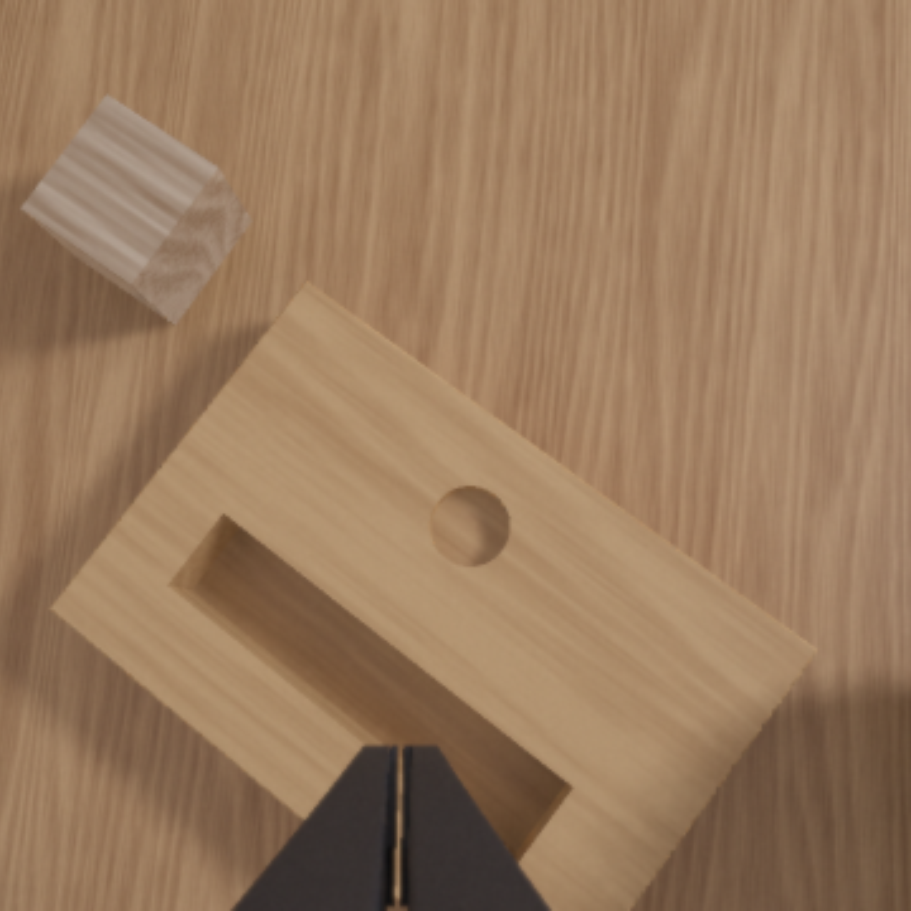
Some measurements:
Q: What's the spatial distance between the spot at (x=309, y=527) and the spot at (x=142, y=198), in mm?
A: 76mm.
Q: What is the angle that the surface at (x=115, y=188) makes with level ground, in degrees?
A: 0 degrees.
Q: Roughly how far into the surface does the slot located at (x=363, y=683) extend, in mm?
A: 17mm.
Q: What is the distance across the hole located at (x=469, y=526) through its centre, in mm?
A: 16mm.
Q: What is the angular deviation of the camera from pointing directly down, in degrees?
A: 10 degrees.
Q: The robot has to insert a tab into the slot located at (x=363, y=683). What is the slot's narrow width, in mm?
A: 18mm.
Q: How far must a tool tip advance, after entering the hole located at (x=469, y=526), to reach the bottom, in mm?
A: 5mm.
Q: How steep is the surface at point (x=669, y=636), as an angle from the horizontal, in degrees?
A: 0 degrees.
